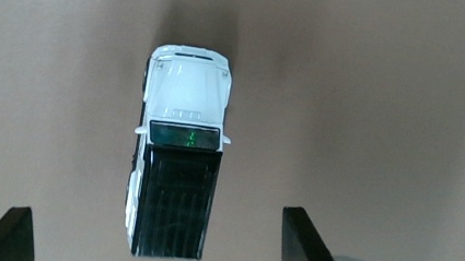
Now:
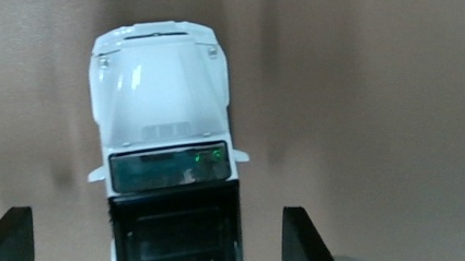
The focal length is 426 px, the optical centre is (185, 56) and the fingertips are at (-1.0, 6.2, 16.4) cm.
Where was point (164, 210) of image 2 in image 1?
[177, 157]
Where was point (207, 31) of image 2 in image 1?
[224, 60]
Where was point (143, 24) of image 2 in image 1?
[187, 47]
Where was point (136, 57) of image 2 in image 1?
[178, 66]
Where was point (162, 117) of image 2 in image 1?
[185, 105]
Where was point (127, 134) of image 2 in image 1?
[163, 110]
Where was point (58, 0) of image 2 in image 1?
[136, 18]
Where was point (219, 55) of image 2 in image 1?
[228, 77]
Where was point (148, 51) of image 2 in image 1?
[186, 65]
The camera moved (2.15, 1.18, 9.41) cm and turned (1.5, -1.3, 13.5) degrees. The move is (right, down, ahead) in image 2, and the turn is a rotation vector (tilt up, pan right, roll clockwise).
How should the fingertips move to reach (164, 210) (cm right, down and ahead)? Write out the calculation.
Same point in image 1: (177, 157)
Lens distortion: small
Without the rotation = (177, 157) rotated by (-1.5, 1.3, -13.5) degrees = (212, 167)
Shift in x = 212 - 164 = 48 px
Pixels from centre = 212 - 185 = 27 px
Depth = (focal length × move right - pixels from centre × move ahead) / shift = (426 × 2.15 - 27 × 9.41) / 48 = (915.9 - 254.07) / 48 = 661.83 / 48 = 13.8 cm
Right of the camera = (x - centre x) × depth / focal length = (164 - 185) × 13.8 / 426 = -0.7 cm
Down from the camera = (y - centre y) × depth / focal length = (210 - 56) × 13.8 / 426 = 5.0 cm
From the fingertips = (right, down, depth) - fingertips = (-0.7, 5.0, 13.8) - (-1.0, 6.2, 16.4) = (0.3, -1.2, -2.6) cm
Would the fingertips close on that exact spot? maybe
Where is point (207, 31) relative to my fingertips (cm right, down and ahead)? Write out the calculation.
Same point in image 1: (224, 60)
Lens distortion: small
Without the rotation = (224, 60) rotated by (-1.5, 1.3, -13.5) degrees = (235, 61)
Shift in y = 61 - 31 = 30 px
Pixels from centre = 61 - 56 = 5 px
Depth = (focal length × move down - pixels from centre × move ahead) / shift = (426 × 1.18 - 5 × 9.41) / 30 = (502.68 - 47.05) / 30 = 455.63 / 30 = 15.2 cm
Right of the camera = (x - centre x) × depth / focal length = (207 - 185) × 15.2 / 426 = 0.8 cm
Down from the camera = (y - centre y) × depth / focal length = (31 - 56) × 15.2 / 426 = -0.9 cm
From the fingertips = (right, down, depth) - fingertips = (0.8, -0.9, 15.2) - (-1.0, 6.2, 16.4) = (1.8, -7.1, -1.2) cm
Would the fingertips close on that exact spot? no
